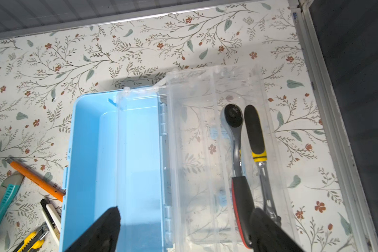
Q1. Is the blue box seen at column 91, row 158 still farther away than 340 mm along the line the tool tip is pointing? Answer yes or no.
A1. No

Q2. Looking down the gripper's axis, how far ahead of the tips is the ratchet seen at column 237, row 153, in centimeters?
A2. To be level with the ratchet seen at column 237, row 153, the gripper must still advance 9.5 cm.

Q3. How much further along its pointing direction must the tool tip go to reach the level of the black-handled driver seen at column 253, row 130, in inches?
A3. The fingertips would draw even with the black-handled driver seen at column 253, row 130 after a forward move of 4.3 in.

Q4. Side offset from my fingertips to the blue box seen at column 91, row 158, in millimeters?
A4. The left/right displacement of the blue box seen at column 91, row 158 relative to the tool tip is 174 mm to the left.

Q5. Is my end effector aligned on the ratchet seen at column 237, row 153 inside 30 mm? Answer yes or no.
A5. No

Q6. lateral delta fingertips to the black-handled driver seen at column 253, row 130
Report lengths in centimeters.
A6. Compared with the fingertips, the black-handled driver seen at column 253, row 130 sits off to the side by 8.5 cm to the right.

